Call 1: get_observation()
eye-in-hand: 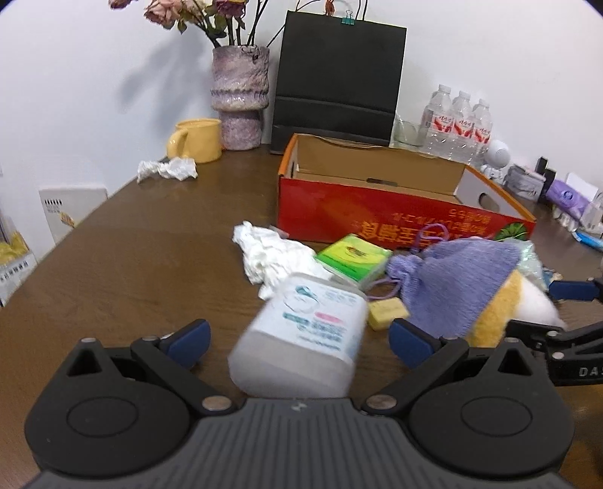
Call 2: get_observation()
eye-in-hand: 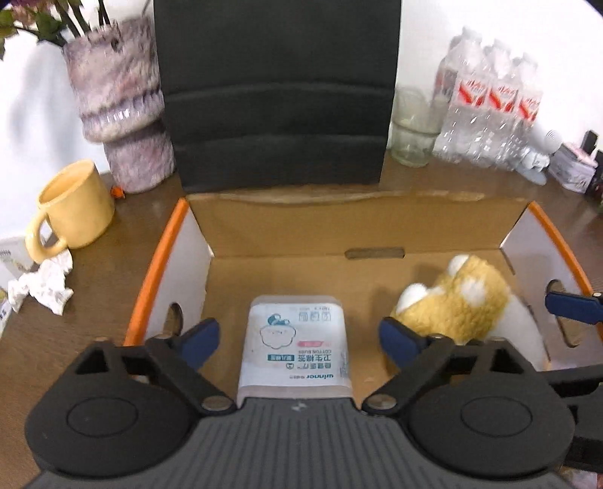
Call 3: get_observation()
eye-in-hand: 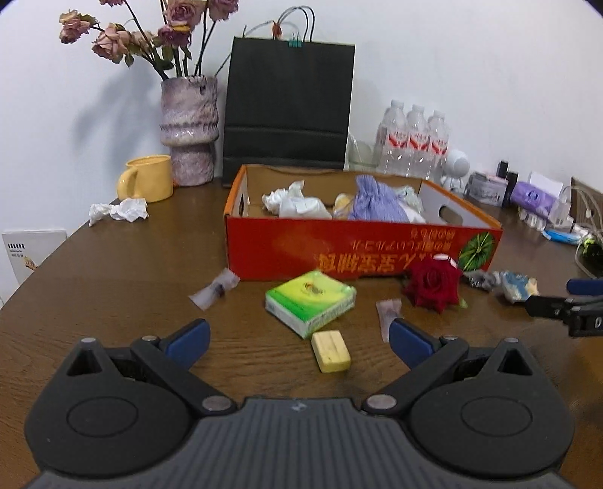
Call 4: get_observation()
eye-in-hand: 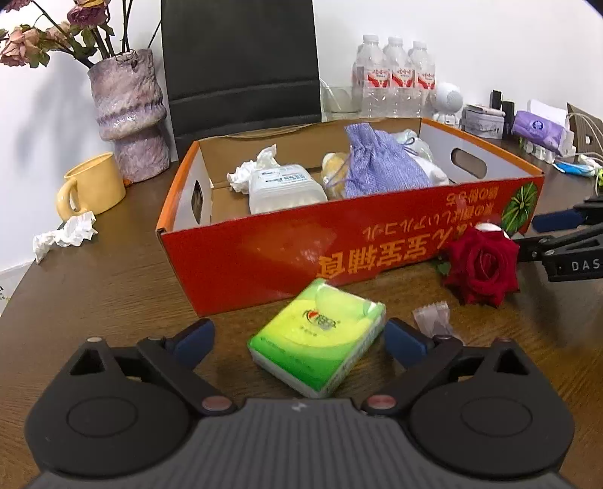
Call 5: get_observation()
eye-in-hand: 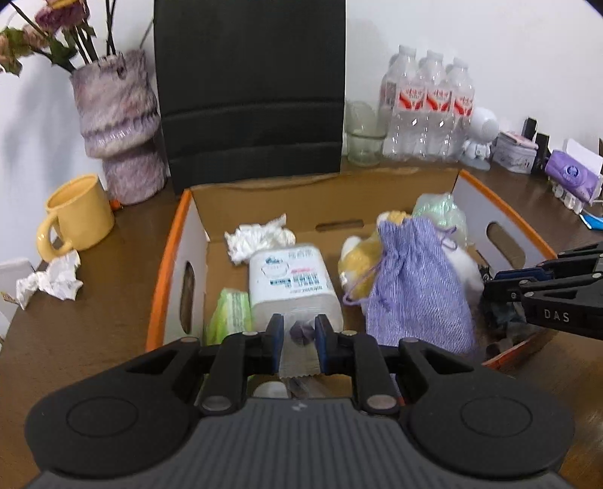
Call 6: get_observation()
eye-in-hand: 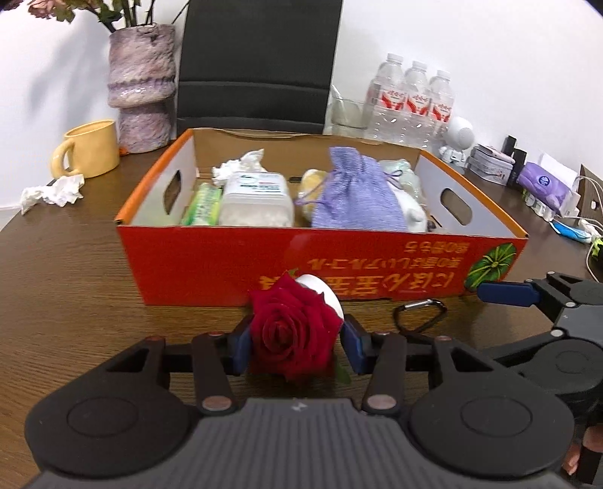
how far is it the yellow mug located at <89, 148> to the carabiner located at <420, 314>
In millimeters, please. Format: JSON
{"value_mm": 478}
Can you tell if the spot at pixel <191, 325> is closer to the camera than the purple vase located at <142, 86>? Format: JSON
{"value": true}
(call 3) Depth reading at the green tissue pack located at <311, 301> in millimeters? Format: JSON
{"value_mm": 225}
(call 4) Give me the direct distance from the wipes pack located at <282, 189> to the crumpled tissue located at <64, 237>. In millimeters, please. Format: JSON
{"value_mm": 302}
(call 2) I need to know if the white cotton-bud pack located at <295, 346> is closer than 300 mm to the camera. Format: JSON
{"value": true}
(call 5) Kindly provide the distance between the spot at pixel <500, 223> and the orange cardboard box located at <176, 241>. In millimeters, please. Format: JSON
{"value_mm": 322}
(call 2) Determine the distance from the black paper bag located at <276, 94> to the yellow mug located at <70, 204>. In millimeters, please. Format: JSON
{"value_mm": 265}
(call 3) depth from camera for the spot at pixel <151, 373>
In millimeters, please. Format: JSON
{"value_mm": 72}
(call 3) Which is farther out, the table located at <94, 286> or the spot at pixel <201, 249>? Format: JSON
{"value": "spot at pixel <201, 249>"}
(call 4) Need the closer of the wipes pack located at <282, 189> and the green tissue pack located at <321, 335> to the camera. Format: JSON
{"value": "green tissue pack"}
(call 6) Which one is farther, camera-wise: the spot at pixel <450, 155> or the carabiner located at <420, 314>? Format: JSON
{"value": "spot at pixel <450, 155>"}
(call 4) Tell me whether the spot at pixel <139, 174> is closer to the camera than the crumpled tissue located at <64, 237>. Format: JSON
{"value": false}
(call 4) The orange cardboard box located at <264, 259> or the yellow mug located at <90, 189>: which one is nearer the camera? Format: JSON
{"value": "orange cardboard box"}
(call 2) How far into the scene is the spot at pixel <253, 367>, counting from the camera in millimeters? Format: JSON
{"value_mm": 148}
